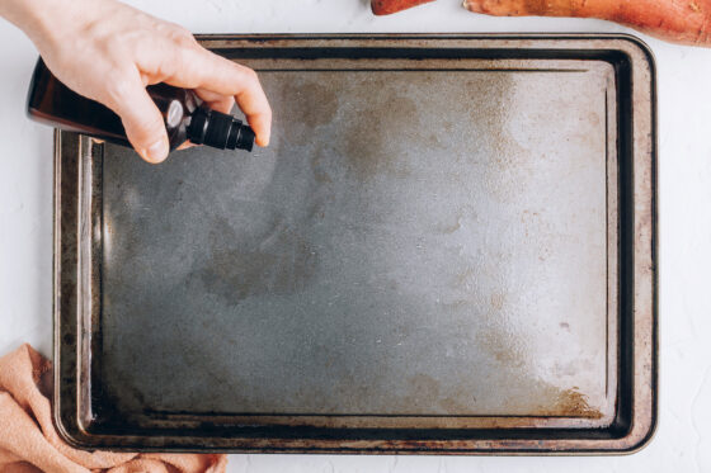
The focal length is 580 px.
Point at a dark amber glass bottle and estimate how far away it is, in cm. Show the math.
Pixel: (111, 127)
Edges: (27, 99), (253, 132)
Size in pixels = sqrt((253 - 27)^2 + (132 - 99)^2) = 228 px
True size ≈ 14.2 cm
Depth = focal length * true size / size in pixels = 580 * 14.2 / 228 = 36.1 cm
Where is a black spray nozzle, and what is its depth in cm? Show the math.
Pixel: (219, 129)
Edges: (191, 121), (253, 141)
Size in pixels = sqrt((253 - 191)^2 + (141 - 121)^2) = 65 px
True size ≈ 3.9 cm
Depth = focal length * true size / size in pixels = 580 * 3.9 / 65 = 34.8 cm
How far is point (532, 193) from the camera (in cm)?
44.3
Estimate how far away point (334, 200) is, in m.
0.44
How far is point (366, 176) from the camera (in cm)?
44.4
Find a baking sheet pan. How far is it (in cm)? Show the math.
Pixel: (375, 259)
Edges: (60, 320), (654, 208)
Size in pixels = sqrt((654 - 60)^2 + (320 - 208)^2) = 604 px
True size ≈ 46.5 cm
Depth = focal length * true size / size in pixels = 580 * 46.5 / 604 = 44.7 cm
